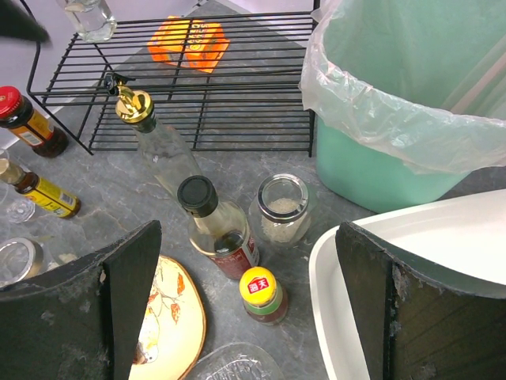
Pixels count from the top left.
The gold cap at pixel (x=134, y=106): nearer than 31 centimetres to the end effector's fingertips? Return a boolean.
true
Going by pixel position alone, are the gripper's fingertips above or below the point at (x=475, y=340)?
above
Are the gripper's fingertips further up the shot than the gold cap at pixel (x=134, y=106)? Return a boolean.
false
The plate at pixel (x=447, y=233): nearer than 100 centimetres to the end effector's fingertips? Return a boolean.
true
